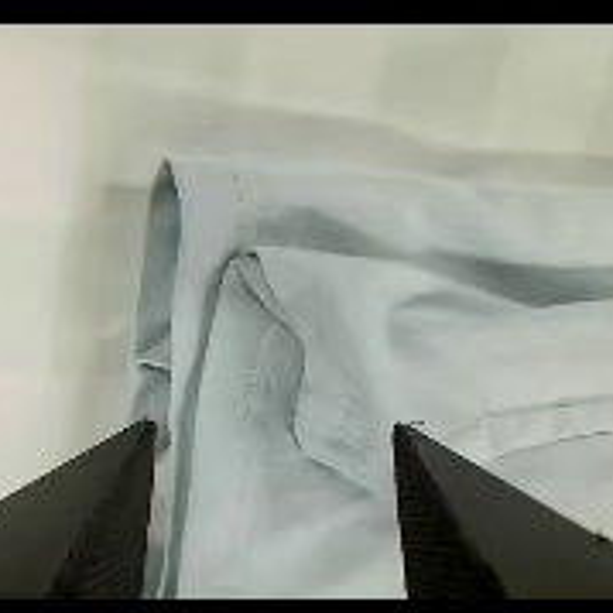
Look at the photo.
(1) Guess how far the spot at pixel (583,392) is from the lens.
Solution: approx. 0.292 m
(2) The spot at pixel (1,152): less than 0.1 m from camera?
Solution: nope
(3) Let me know the depth of the spot at pixel (546,344).
Solution: approx. 0.277 m
(4) depth of the spot at pixel (159,114)
Solution: approx. 0.200 m
(5) camera to the spot at pixel (340,73) distance pls
Solution: approx. 0.217 m
(6) Roughly how far is the spot at pixel (1,152) from the spot at pixel (546,344) in the actual scene?
Solution: approx. 0.181 m
(7) How far is the spot at pixel (183,217) from me, looking through this camera?
Solution: approx. 0.209 m
